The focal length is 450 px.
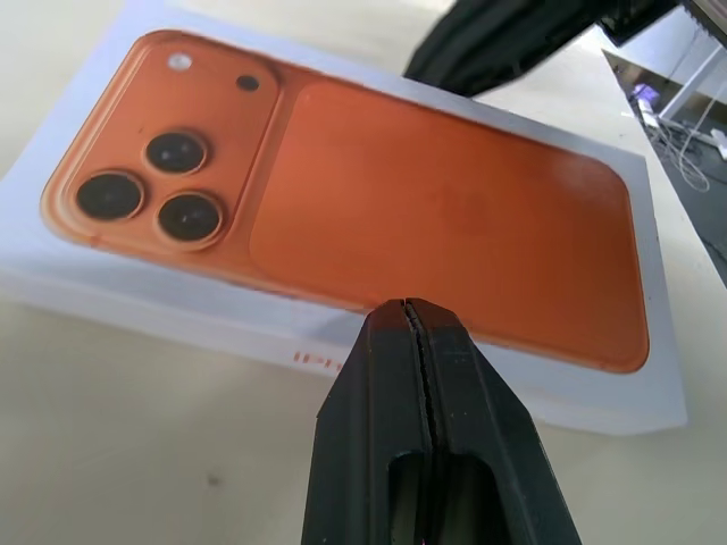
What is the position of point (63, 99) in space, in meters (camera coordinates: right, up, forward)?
(-0.080, 0.047, 0.118)

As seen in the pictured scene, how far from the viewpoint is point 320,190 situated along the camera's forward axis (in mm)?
117

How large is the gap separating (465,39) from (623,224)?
7.4cm

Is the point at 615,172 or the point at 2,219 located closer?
the point at 2,219

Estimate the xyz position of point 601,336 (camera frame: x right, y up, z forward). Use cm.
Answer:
(6.0, -1.6, 11.2)

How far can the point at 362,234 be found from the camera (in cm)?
11.2

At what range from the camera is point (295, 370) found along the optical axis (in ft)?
0.36

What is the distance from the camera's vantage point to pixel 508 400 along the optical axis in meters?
0.07

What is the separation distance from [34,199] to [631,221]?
0.525 ft

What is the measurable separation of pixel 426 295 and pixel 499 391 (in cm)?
4.2

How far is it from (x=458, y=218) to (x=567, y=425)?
6.0 cm

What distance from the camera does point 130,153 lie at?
0.11 meters

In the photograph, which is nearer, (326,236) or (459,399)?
(459,399)

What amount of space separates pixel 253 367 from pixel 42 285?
0.05m

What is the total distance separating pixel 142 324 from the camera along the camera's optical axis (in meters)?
0.10

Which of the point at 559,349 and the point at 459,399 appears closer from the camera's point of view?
the point at 459,399

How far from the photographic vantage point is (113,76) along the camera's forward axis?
0.398 feet

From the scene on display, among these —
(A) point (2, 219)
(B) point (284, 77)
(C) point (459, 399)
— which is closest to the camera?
(C) point (459, 399)

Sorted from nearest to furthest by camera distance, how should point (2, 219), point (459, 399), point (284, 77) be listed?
point (459, 399) → point (2, 219) → point (284, 77)

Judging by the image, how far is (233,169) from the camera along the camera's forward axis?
11.3cm

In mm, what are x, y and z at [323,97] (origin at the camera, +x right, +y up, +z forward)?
(-12, 51, 129)

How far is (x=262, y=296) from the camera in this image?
9.9 centimetres

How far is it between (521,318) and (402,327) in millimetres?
46
